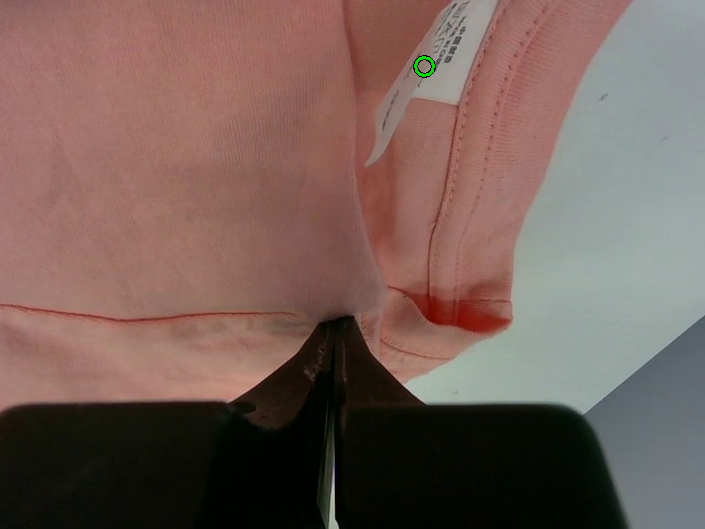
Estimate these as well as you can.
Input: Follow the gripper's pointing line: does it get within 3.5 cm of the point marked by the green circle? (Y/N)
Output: N
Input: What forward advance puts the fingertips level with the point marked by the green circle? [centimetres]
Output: Approximately 2.1 cm
